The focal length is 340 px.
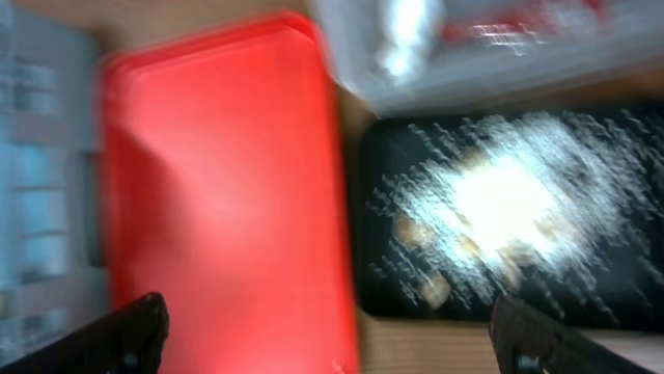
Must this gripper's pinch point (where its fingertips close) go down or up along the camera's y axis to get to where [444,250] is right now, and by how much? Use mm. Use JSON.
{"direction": "down", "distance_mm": 26}

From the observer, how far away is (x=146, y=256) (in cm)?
41.3

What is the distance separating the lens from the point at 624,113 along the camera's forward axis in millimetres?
280

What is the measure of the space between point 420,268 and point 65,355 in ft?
0.983

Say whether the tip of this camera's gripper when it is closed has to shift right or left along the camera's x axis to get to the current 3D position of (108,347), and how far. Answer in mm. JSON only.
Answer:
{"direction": "left", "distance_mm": 46}

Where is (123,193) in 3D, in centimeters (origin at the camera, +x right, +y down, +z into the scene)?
(-25.9, 1.0, 42.3)

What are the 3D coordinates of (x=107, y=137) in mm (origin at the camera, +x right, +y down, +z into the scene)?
(-281, -61, 423)

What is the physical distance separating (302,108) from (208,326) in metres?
0.270

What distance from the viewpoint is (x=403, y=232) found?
32.8 cm

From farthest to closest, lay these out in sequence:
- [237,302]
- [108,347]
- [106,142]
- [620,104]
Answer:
[106,142] → [237,302] → [620,104] → [108,347]

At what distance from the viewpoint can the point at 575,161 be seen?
289mm

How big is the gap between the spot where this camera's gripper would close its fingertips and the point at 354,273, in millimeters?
251

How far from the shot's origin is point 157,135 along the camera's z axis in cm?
41.1

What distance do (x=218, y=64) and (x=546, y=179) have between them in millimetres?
359

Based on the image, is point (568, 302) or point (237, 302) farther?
point (237, 302)

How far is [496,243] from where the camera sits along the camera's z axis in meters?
0.303

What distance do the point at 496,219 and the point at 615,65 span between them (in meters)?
0.161

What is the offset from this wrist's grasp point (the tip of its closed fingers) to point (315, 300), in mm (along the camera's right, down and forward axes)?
(-13, 85, 257)

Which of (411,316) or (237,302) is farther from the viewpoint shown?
(237,302)

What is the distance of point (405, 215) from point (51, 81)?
43.5cm

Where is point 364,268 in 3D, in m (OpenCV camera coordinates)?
(0.036, 0.082, 0.335)

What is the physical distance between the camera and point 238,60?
0.382 m

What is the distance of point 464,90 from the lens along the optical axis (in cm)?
30.8

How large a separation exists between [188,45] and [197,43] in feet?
0.040

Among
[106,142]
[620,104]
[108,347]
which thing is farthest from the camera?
[106,142]

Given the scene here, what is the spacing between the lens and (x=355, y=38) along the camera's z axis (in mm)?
342

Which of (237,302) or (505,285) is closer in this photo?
(505,285)
